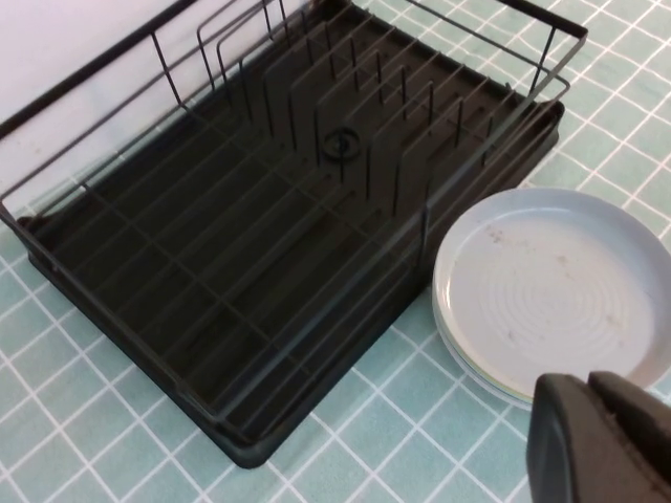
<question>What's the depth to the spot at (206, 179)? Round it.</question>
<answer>The camera sees the spot at (206, 179) at a depth of 64 cm.</answer>
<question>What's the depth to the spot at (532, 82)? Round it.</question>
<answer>The camera sees the spot at (532, 82) at a depth of 69 cm.</answer>
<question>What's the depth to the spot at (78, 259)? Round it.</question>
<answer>The camera sees the spot at (78, 259) at a depth of 59 cm.</answer>
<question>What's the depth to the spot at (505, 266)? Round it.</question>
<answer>The camera sees the spot at (505, 266) at a depth of 53 cm.</answer>
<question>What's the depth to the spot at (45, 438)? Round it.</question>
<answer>The camera sees the spot at (45, 438) at a depth of 52 cm.</answer>
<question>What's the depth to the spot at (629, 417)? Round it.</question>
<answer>The camera sees the spot at (629, 417) at a depth of 10 cm.</answer>
